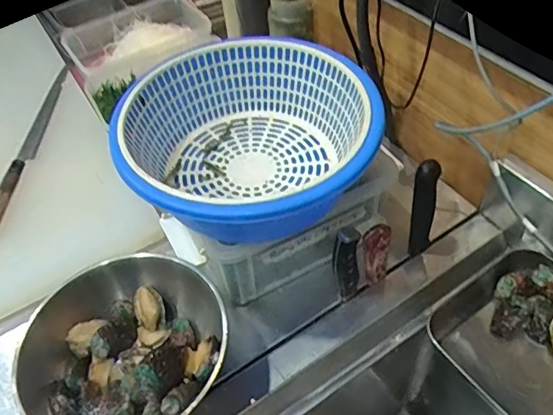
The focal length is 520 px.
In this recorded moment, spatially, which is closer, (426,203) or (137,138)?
(137,138)

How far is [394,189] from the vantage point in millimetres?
760

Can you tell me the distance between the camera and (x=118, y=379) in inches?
22.22

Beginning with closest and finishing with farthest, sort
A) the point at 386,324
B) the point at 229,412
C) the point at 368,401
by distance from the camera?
the point at 229,412 < the point at 386,324 < the point at 368,401

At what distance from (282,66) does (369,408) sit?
1.677ft

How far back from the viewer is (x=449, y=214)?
73.4cm

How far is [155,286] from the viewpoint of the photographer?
620 millimetres

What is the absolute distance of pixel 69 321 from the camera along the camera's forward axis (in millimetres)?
608

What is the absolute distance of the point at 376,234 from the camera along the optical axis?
0.609 meters

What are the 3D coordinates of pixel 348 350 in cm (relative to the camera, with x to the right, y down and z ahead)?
(8.5, 17.0, 62.1)

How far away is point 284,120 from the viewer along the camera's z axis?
678 mm

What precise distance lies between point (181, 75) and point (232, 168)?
131mm

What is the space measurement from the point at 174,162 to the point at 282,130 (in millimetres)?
143

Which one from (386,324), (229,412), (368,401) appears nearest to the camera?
(229,412)

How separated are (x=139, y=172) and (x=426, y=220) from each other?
1.235ft

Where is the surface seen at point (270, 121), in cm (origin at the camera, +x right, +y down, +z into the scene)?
(-0.7, -11.3, 68.4)

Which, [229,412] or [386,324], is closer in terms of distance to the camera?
[229,412]

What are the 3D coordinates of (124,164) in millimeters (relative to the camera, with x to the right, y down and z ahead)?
(-145, -41, 499)

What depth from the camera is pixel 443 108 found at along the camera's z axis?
739 millimetres

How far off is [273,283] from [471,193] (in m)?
0.333

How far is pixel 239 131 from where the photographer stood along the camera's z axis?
678mm

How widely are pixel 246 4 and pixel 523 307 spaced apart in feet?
1.947
